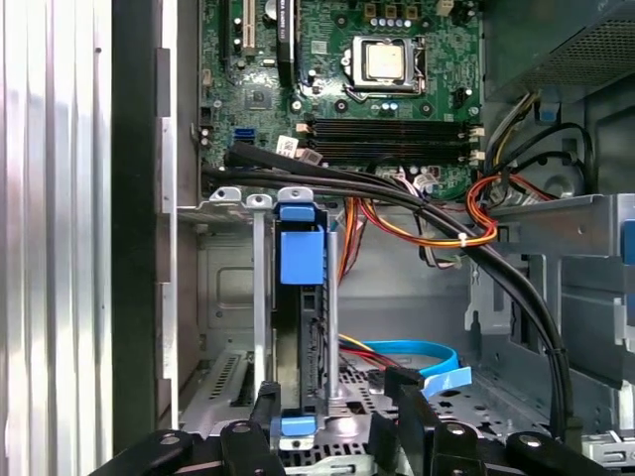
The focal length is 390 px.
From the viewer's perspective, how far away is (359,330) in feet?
1.159

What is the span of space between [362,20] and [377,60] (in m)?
0.040

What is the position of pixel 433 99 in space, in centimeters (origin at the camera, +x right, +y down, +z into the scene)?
(10.1, -12.6, 34.4)

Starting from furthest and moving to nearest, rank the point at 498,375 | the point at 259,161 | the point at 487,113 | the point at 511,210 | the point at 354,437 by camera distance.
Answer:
1. the point at 487,113
2. the point at 498,375
3. the point at 511,210
4. the point at 259,161
5. the point at 354,437

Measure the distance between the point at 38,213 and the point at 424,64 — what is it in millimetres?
359

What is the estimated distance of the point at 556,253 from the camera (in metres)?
0.250

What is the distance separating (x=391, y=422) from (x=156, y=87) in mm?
184

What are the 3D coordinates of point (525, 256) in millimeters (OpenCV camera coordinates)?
(154, 10, 290)

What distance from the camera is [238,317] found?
0.343 m

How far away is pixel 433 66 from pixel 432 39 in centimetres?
2.5

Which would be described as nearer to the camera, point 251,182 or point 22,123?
point 251,182

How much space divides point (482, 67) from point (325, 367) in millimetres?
305

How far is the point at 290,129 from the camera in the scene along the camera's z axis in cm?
33.3

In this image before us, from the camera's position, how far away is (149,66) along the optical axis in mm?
174

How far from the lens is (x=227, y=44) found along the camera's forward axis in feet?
1.051

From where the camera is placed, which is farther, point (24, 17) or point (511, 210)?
point (24, 17)

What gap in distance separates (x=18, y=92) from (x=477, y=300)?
0.422m

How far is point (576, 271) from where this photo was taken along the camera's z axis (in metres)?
0.234

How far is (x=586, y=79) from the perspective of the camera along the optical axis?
31.1 centimetres

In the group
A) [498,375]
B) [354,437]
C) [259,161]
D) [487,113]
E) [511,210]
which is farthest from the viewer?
[487,113]

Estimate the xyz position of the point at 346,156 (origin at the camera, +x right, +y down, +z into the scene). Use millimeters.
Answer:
(25, -74, 332)

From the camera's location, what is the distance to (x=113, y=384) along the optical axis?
0.170 m

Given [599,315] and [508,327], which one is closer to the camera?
[599,315]
